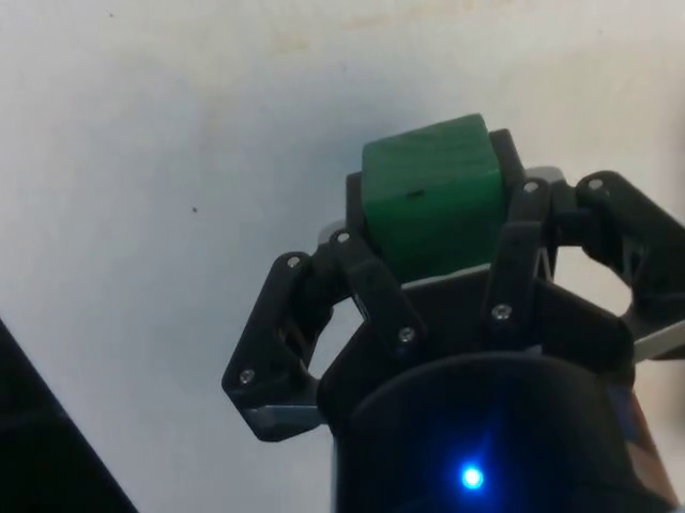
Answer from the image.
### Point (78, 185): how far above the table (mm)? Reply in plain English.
Its height is 0 mm.

